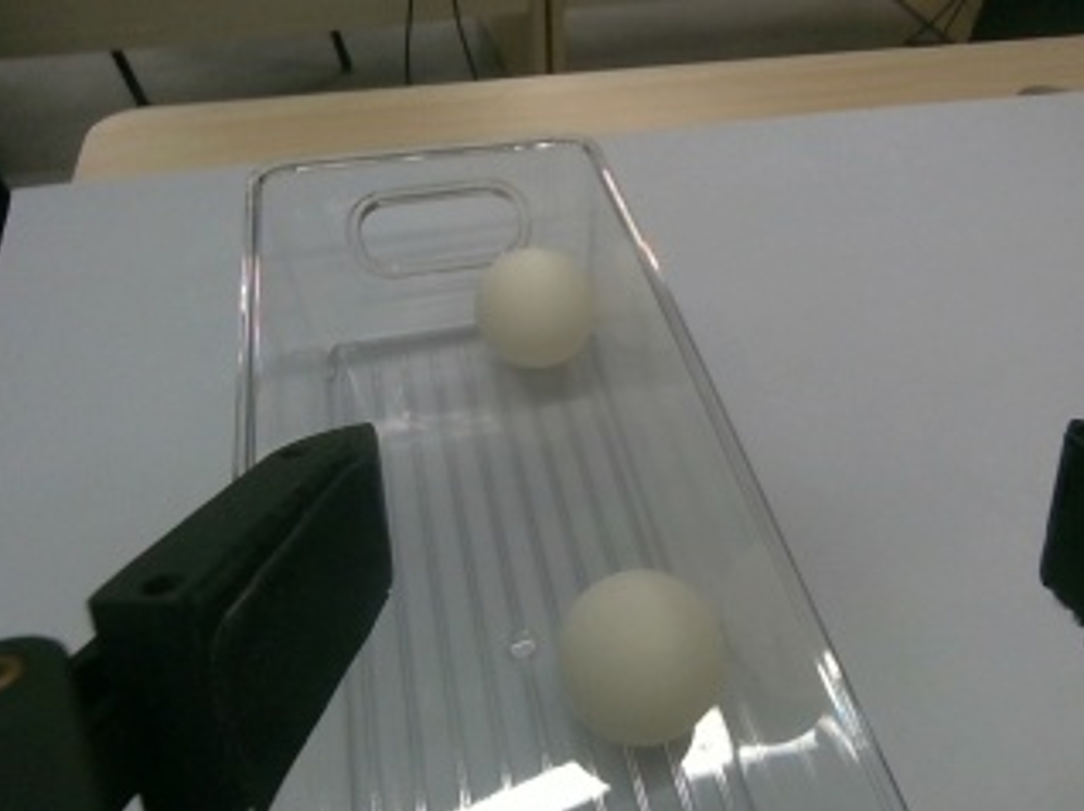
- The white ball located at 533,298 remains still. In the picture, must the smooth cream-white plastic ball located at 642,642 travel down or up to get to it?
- up
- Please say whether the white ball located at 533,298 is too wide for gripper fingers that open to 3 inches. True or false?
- false
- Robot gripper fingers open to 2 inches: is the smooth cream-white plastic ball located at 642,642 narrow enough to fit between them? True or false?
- true
